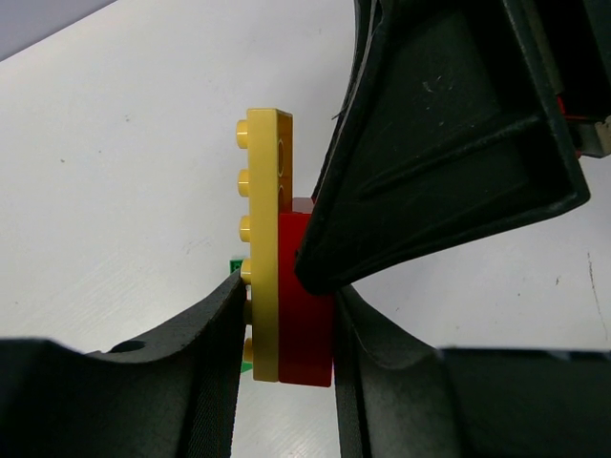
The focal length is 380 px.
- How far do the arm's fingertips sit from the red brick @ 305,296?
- Roughly 24 mm.
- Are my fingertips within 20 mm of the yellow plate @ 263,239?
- No.
